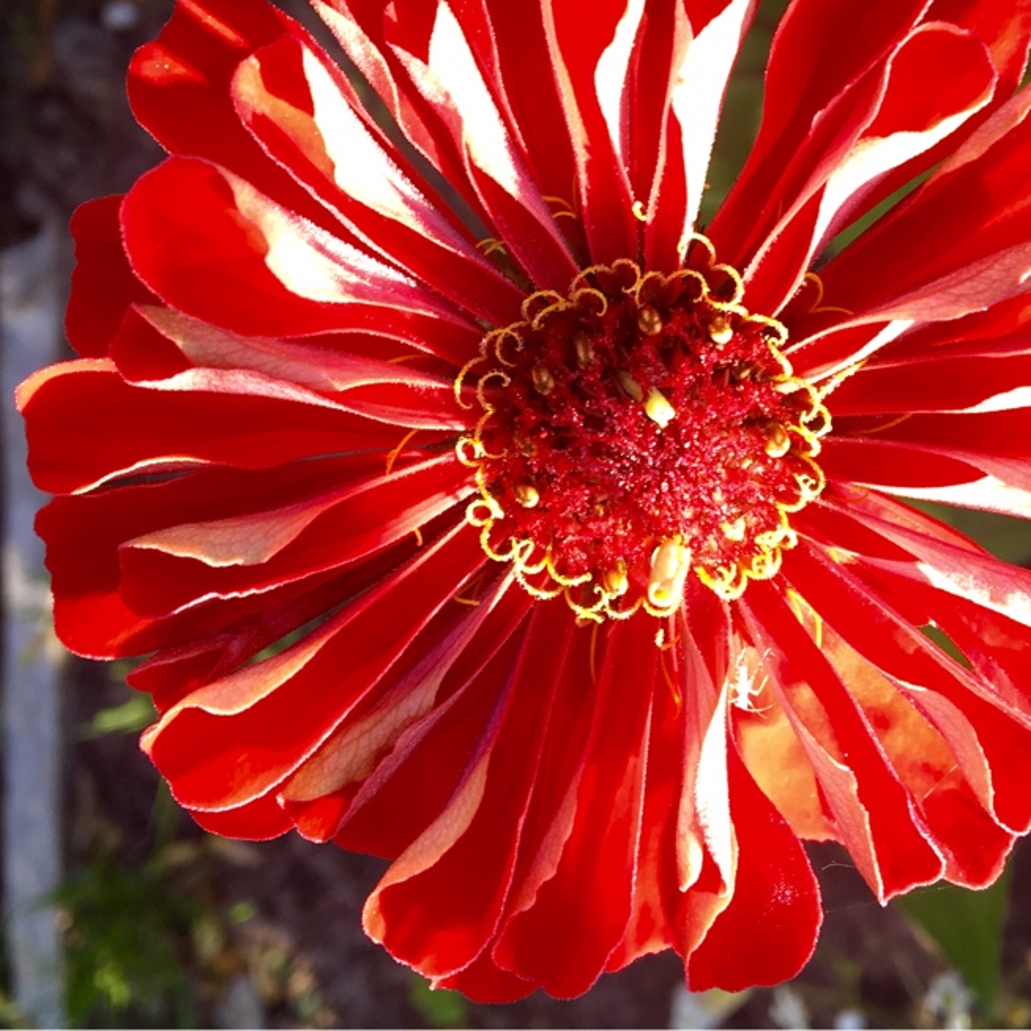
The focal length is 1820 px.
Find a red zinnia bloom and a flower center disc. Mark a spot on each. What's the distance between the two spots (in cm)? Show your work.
Red zinnia bloom: pixel (617, 413), depth ≈ 12.5 cm
Flower center disc: pixel (639, 442), depth ≈ 12.5 cm
Difference in the image plane ≈ 0.2 cm
Depth difference = 12.5 - 12.5 = 0.0 cm
Straight-line distance = sqrt(difference in the image plane^2 + depth difference^2) = sqrt(0.2^2 + 0.0^2) = 0.2 cm
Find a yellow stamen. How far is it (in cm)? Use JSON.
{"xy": [669, 574], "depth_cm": 12.9}
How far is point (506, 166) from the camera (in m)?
0.119
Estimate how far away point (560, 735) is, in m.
0.133
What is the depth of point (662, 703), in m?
0.133
